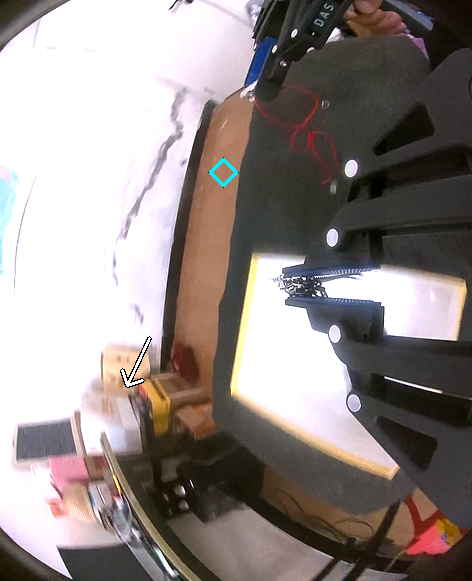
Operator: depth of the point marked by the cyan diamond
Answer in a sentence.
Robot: The distance between the camera and the point marked by the cyan diamond comes out to 1.41 meters.
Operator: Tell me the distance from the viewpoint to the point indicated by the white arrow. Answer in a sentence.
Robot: The z-distance from the camera to the point indicated by the white arrow is 1.34 meters.
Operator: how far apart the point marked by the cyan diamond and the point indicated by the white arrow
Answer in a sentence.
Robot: From the point marked by the cyan diamond to the point indicated by the white arrow it is 1.65 meters.
